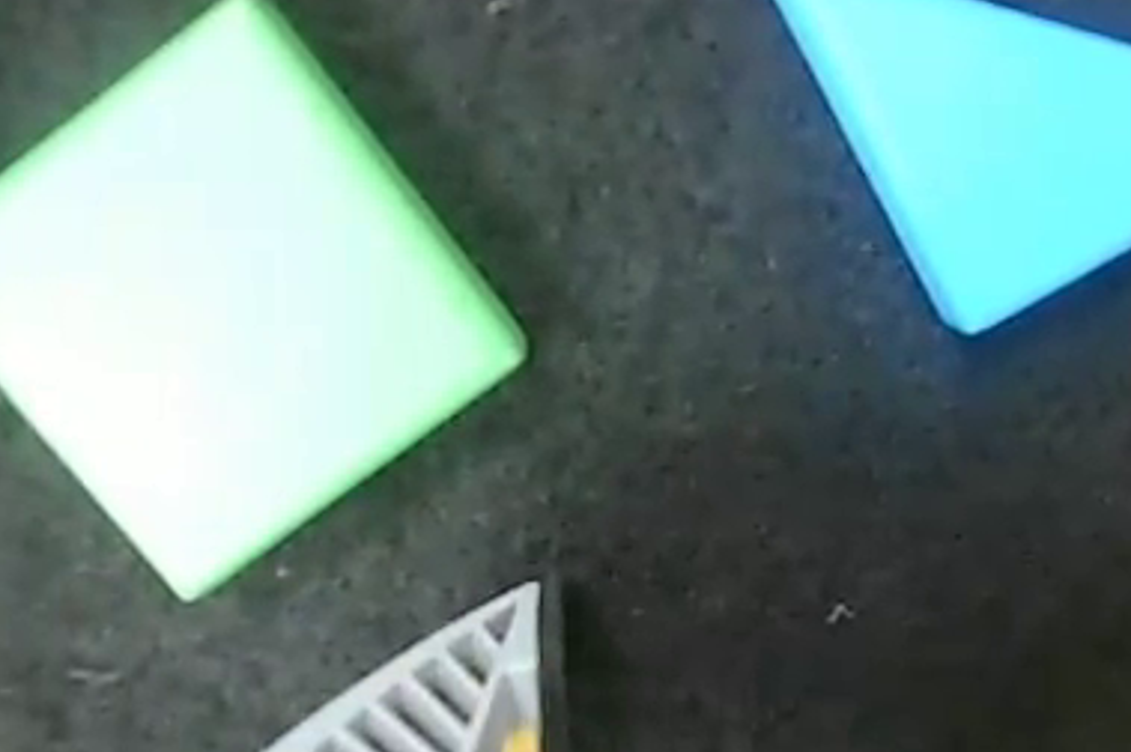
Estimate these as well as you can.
How far is the green square from me, looking through this camera?
[a] 10.6 cm
[b] 5.9 cm
Answer: [a] 10.6 cm
Before I do anything, I need to know how wide the green square is.
[a] 3.6 cm
[b] 5.1 cm
[c] 7.2 cm
Answer: [a] 3.6 cm
How far is the light blue triangle from where the picture was taken?
[a] 5.3 cm
[b] 10.5 cm
Answer: [b] 10.5 cm
